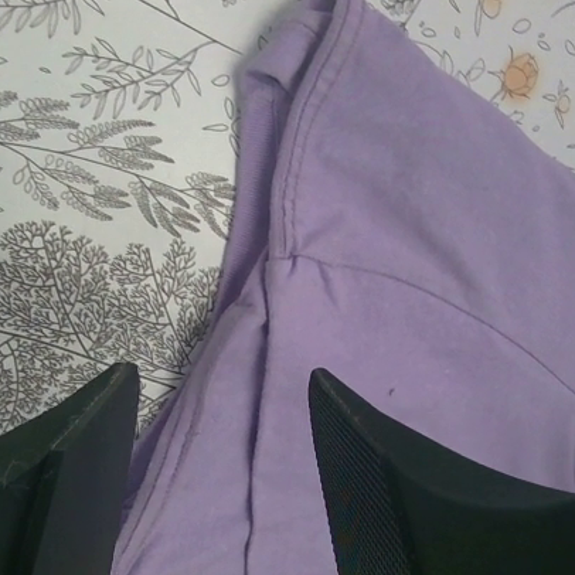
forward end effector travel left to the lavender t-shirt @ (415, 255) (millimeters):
87
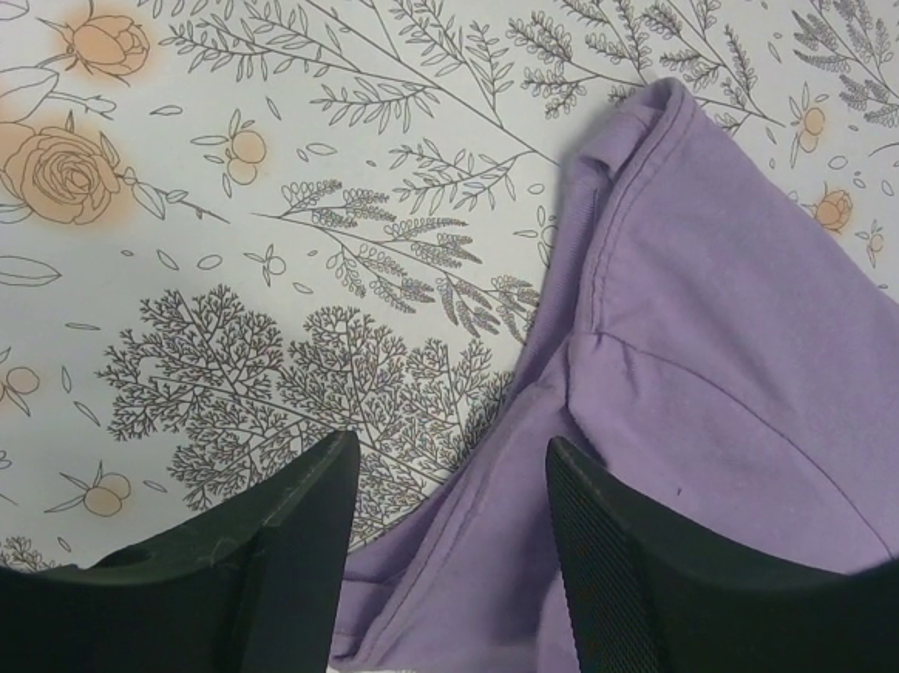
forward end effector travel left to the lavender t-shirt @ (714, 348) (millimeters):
87
